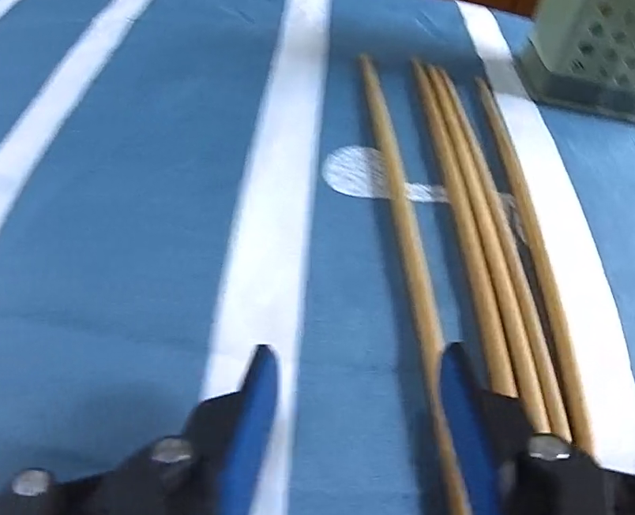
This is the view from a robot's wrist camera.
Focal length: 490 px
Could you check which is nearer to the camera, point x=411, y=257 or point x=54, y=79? point x=411, y=257
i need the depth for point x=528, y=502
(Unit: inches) 2.7
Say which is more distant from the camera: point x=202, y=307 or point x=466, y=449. point x=202, y=307
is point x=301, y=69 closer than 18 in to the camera Yes.
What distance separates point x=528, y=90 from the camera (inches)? 11.1
